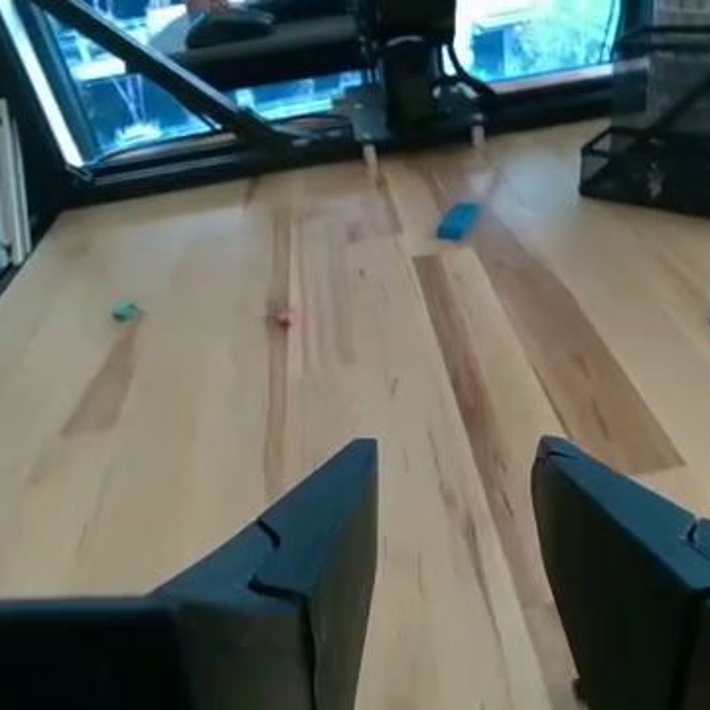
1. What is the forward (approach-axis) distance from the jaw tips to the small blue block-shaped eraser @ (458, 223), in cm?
38.3
